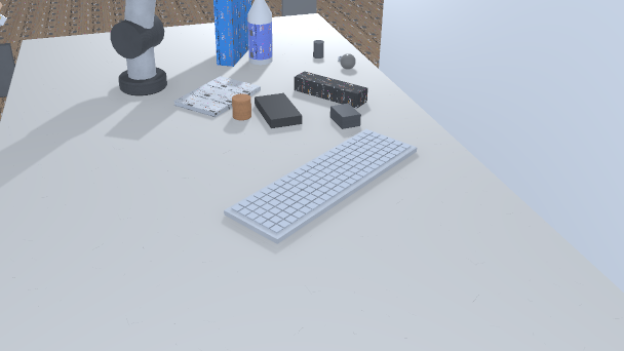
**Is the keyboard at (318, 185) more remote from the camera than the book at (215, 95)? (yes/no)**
no

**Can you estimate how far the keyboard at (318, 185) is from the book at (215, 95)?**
49 cm

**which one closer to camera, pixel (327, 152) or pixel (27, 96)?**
pixel (327, 152)

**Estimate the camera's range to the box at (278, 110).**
150 cm

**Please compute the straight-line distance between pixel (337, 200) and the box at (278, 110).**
38 cm

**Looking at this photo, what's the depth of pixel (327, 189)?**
122 cm

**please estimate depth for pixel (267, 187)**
122 cm

